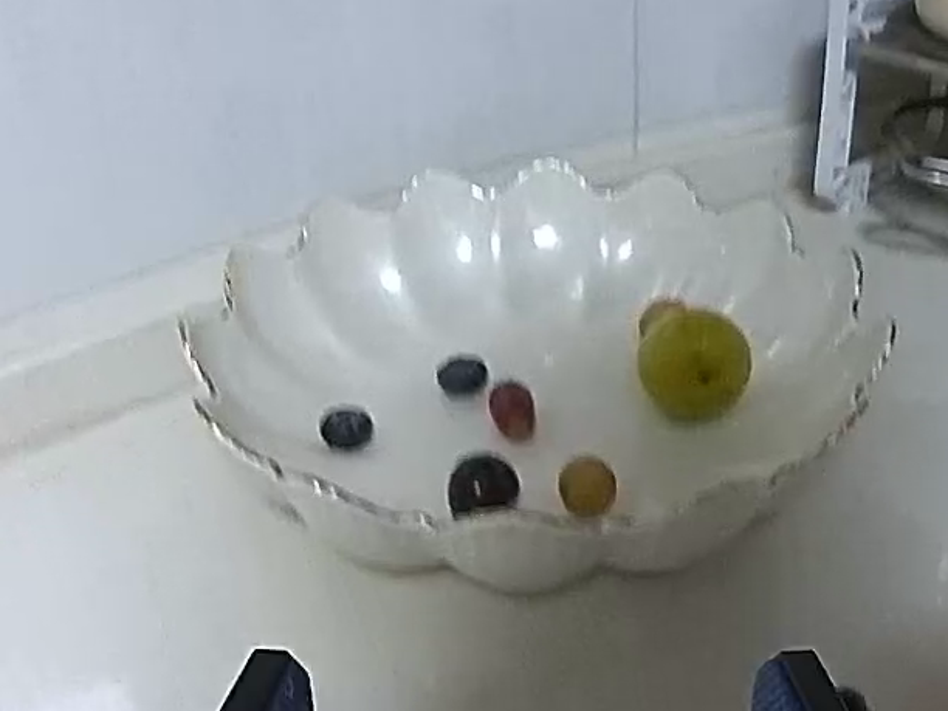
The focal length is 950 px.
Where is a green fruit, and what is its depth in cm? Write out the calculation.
Position in the image: (693, 361)
Edges: (669, 313), (720, 415)
Size in the image = sqrt((720 - 669)^2 + (415 - 313)^2) = 114 px
Actual size ≈ 4.8 cm
Depth = focal length * actual size / size in the image = 950 * 4.8 / 114 = 40.0 cm
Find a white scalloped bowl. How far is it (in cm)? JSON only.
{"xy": [538, 271], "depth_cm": 48.8}
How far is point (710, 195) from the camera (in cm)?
60.6
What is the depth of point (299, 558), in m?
0.359
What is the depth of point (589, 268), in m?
0.485
